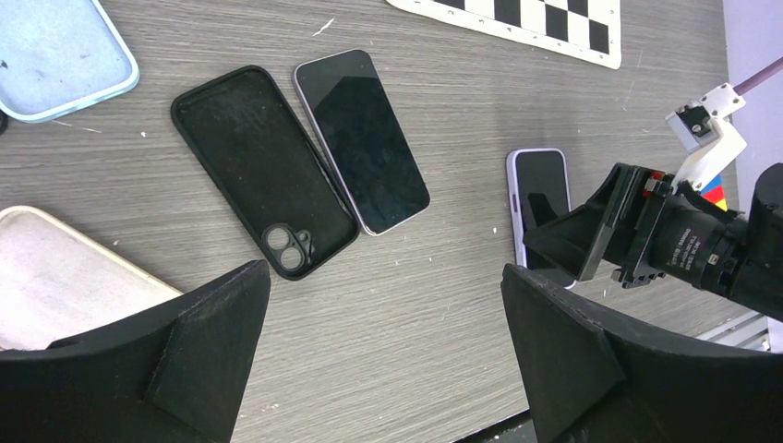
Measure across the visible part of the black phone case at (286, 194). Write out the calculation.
Real size ≈ 15.4 cm
Edge pixels: (209, 81), (330, 258)
Size in pixels = √((330 - 209)² + (258 - 81)²) = 214 px
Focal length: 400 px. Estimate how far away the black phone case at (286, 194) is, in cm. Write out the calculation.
Depth = focal length · real size / size in pixels = 400 · 15.4 / 214 = 28.8 cm
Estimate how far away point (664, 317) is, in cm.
53.0
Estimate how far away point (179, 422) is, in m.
0.087
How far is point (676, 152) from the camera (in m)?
0.554
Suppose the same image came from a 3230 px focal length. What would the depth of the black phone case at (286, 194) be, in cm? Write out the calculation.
Depth = focal length · real size / size in pixels = 3230 · 15.4 / 214 = 232.4 cm
